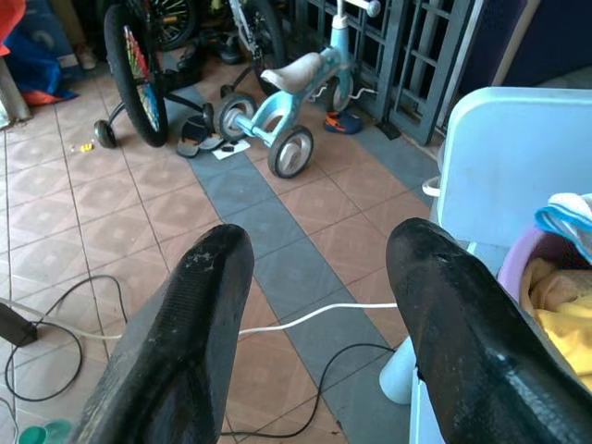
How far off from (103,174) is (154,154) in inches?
7.07

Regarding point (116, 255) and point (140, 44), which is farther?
point (140, 44)

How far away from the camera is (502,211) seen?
1.358 feet

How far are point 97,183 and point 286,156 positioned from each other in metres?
0.632

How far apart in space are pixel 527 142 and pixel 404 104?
1008 millimetres

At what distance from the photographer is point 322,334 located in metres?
0.901

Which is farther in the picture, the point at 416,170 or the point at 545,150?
the point at 416,170

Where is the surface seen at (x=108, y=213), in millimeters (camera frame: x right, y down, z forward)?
(-580, -25, 1148)

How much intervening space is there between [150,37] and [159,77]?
5.70 inches

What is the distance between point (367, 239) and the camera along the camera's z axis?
1.063m

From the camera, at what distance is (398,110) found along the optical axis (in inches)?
51.68

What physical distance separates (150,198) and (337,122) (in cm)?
68.6

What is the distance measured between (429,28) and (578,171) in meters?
0.898

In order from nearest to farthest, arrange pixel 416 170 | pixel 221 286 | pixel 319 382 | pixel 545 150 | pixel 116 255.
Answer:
pixel 221 286 < pixel 545 150 < pixel 319 382 < pixel 116 255 < pixel 416 170

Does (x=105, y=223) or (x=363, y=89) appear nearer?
(x=105, y=223)

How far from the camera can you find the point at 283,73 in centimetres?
112.9

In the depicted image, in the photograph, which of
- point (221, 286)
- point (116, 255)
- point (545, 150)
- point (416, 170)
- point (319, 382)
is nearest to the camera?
point (221, 286)

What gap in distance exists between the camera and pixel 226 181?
4.016 ft

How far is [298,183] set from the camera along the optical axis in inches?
47.47

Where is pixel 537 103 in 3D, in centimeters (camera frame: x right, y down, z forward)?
(22.4, -11.0, 34.7)

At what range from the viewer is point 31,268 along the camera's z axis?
40.60 inches

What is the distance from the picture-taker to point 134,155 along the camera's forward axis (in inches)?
51.71

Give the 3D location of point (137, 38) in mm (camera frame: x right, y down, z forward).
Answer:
(-532, -608, 1239)
